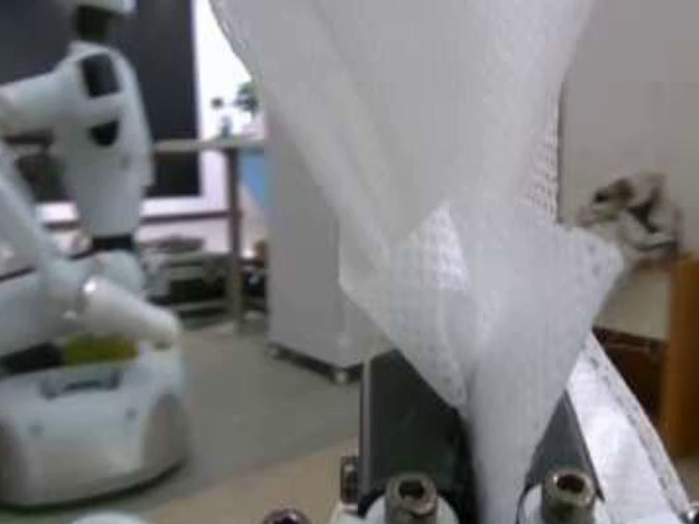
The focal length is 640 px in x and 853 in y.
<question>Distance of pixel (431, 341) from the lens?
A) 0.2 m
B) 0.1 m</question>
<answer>B)</answer>
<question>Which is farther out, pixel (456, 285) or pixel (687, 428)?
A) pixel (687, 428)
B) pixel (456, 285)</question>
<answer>A)</answer>
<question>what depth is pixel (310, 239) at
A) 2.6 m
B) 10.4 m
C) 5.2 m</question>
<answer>A)</answer>
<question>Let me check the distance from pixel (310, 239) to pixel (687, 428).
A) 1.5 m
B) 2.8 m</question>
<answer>A)</answer>
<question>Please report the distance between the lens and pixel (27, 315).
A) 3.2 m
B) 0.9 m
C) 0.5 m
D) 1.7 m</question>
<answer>D)</answer>
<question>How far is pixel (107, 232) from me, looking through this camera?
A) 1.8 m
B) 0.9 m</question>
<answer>A)</answer>
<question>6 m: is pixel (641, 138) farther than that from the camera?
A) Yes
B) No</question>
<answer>B)</answer>
